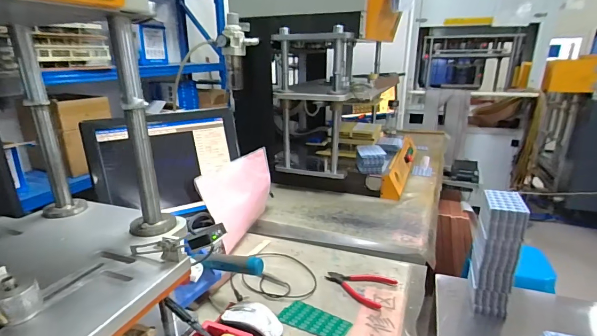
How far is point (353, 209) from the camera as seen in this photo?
1.13m

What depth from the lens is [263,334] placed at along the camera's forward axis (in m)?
0.58

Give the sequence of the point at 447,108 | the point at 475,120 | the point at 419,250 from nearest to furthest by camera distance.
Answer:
the point at 419,250 < the point at 447,108 < the point at 475,120

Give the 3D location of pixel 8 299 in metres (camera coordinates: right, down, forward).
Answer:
(-0.256, 0.116, 0.303)

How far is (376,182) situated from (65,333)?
1006mm

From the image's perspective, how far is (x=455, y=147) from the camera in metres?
2.30

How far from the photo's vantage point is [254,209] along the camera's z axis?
1.00 metres

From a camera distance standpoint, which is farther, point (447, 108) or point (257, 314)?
point (447, 108)

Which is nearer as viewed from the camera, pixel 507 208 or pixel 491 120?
pixel 507 208

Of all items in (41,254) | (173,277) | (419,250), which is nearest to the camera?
(173,277)

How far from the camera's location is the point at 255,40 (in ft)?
3.92

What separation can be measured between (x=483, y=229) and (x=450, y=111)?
1.70 m

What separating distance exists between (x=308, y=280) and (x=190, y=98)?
1991 millimetres

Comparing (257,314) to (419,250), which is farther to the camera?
(419,250)

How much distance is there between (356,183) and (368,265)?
1.467ft

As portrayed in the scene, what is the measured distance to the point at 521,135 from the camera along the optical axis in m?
2.35

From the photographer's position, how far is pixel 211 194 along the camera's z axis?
0.84 metres

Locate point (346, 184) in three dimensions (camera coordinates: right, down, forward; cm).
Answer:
(16.6, 5.9, 123.7)

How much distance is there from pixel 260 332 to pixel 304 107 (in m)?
1.41

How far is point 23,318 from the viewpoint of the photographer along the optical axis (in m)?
0.32

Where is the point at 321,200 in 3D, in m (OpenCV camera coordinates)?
(0.079, 0.111, 1.210)

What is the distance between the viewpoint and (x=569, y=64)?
224.7 centimetres

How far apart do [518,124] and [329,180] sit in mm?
1707
